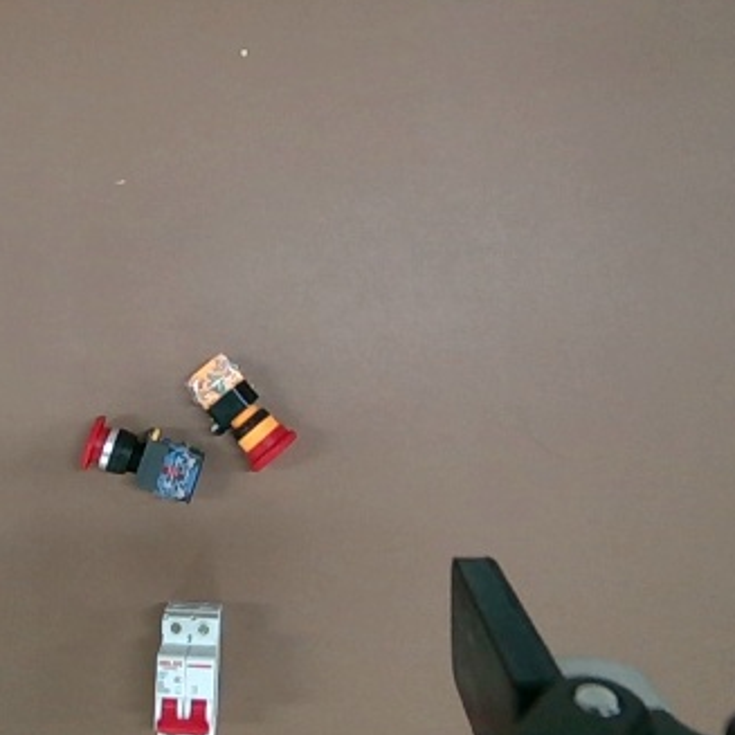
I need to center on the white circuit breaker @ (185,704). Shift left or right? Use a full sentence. With the gripper as reference, the white circuit breaker @ (185,704) sits to the left.
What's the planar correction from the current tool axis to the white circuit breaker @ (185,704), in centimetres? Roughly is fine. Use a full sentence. To center the white circuit breaker @ (185,704) on the tool axis, the gripper moves 3 centimetres left and 25 centimetres down.
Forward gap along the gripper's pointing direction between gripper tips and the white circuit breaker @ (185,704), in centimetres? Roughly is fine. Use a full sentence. Measured along the approach axis, the fingertips are short of the white circuit breaker @ (185,704) by 33 centimetres.
